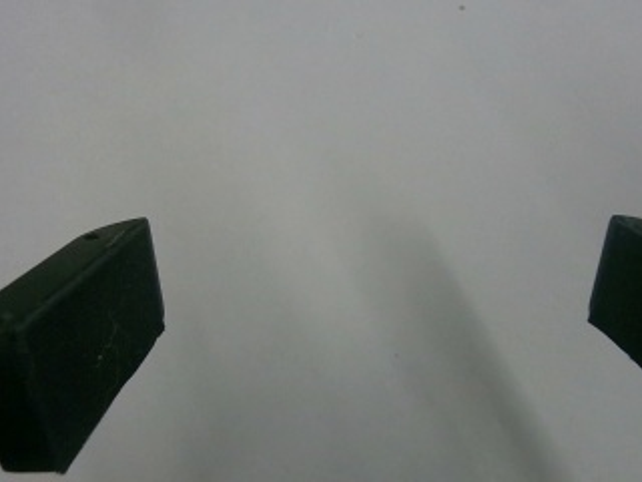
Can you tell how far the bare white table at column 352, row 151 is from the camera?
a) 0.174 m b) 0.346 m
a)
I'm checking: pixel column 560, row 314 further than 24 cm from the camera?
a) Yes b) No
b)
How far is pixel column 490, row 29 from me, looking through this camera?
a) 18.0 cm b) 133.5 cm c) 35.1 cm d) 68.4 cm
a)
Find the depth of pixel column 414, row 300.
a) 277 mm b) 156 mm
b)
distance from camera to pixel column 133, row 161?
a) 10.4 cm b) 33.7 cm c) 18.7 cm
c)
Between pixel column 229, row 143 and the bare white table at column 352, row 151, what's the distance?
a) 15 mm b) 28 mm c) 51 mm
c)
